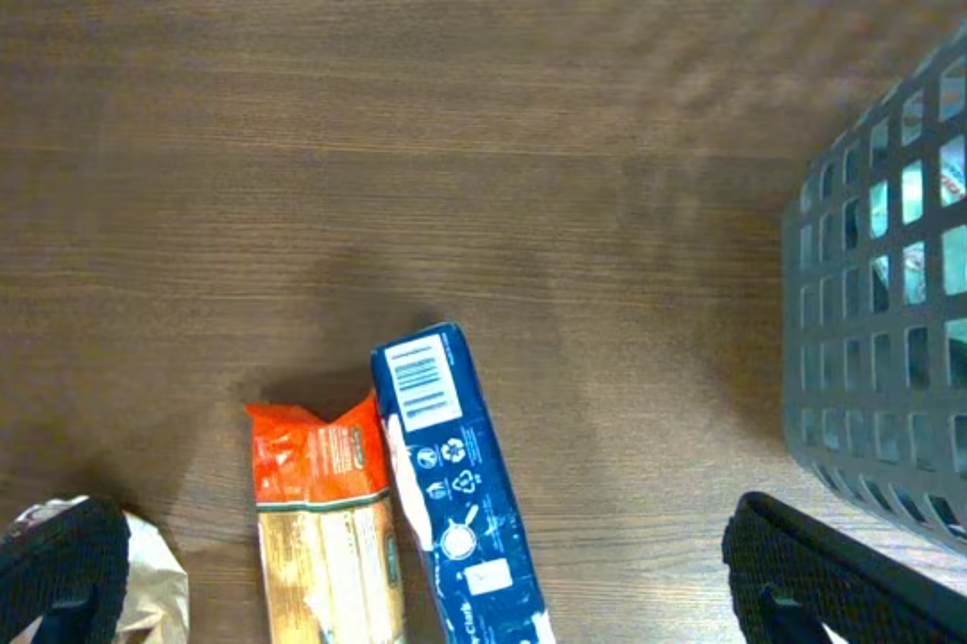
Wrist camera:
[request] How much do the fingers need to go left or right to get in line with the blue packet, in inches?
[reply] right 0.2
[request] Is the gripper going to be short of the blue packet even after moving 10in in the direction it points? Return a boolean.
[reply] False
